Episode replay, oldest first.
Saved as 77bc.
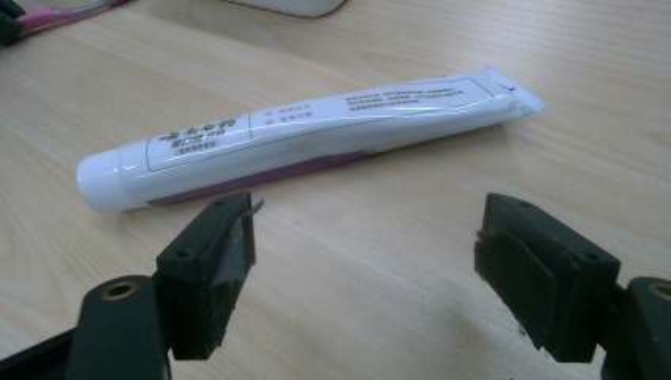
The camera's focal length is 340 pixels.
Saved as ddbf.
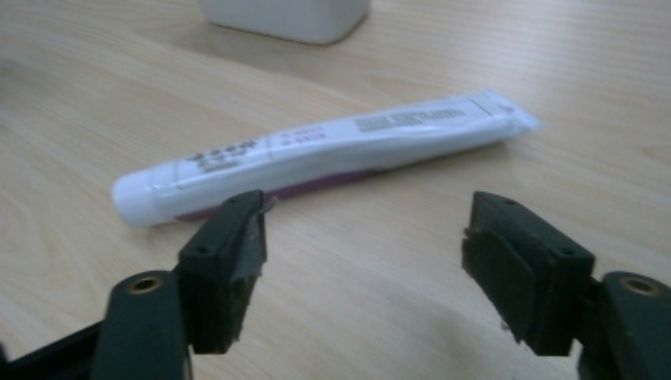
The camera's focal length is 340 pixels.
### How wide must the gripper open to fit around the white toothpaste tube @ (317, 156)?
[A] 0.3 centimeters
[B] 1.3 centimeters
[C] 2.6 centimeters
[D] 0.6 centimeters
C

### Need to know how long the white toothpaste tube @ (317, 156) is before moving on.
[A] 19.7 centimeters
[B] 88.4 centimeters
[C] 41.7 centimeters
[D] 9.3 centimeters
A

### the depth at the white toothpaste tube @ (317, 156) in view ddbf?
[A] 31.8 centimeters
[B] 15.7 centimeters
B

